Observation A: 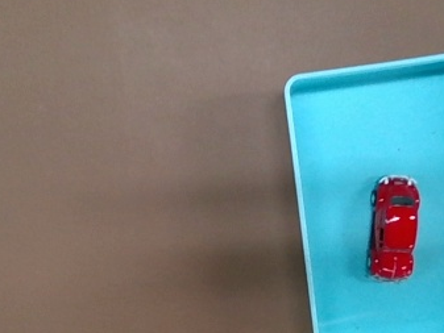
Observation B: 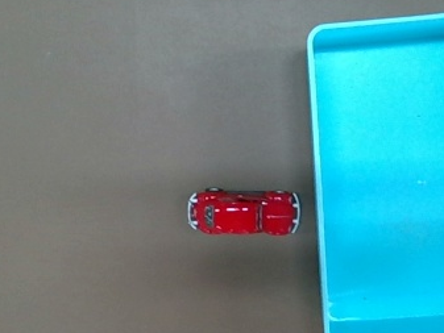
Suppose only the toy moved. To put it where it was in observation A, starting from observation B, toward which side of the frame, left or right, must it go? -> right
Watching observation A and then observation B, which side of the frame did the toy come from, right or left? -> right
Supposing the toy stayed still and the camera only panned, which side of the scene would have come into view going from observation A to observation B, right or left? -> right
